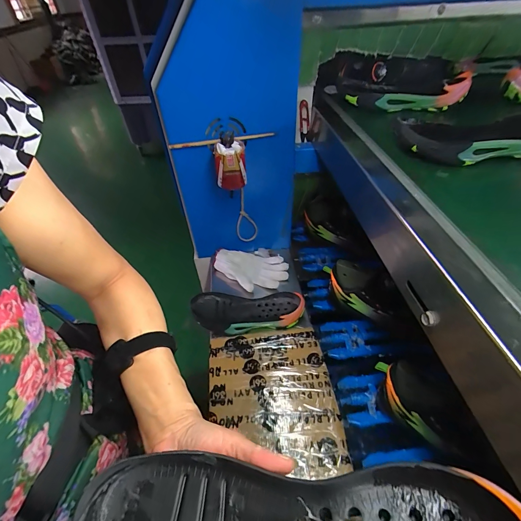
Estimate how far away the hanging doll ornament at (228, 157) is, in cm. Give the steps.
Endpoints: (227, 131), (232, 191)
Physical size ≈ 13.4 cm
Size in the image = sqrt((232 - 227)^2 + (191 - 131)^2) = 60 px
Focal length ≈ 290 px
Depth = focal length * physical size / size in the image = 290 * 13.4 / 60 = 64.8 cm
